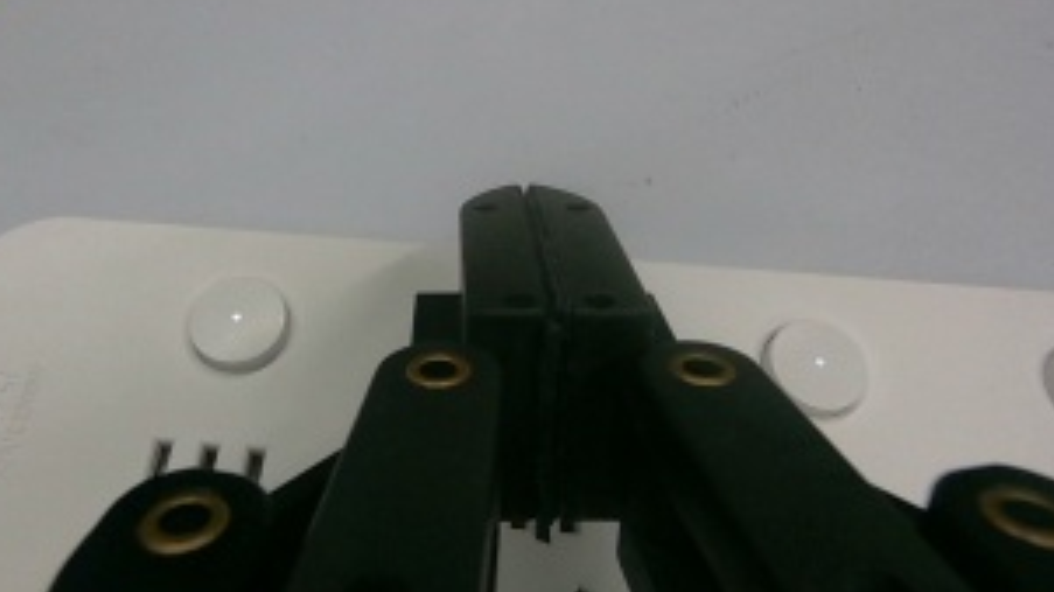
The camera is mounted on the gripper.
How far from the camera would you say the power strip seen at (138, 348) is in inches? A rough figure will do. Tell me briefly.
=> Roughly 4 inches.
